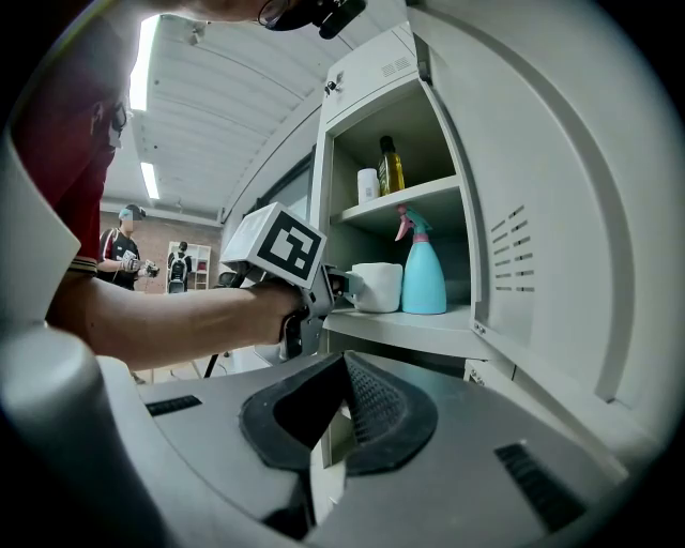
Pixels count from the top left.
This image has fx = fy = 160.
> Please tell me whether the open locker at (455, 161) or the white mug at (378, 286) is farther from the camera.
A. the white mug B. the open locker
A. the white mug
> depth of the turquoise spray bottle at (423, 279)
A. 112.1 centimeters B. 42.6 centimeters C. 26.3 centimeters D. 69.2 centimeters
C. 26.3 centimeters
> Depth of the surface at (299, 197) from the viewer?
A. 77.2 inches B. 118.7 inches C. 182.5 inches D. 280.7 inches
A. 77.2 inches
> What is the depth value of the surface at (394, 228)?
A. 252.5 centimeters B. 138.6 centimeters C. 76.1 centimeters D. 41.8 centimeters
D. 41.8 centimeters
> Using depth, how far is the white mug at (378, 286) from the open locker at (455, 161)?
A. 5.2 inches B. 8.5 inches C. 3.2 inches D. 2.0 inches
B. 8.5 inches
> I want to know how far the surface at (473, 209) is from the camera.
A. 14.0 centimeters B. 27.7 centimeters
A. 14.0 centimeters
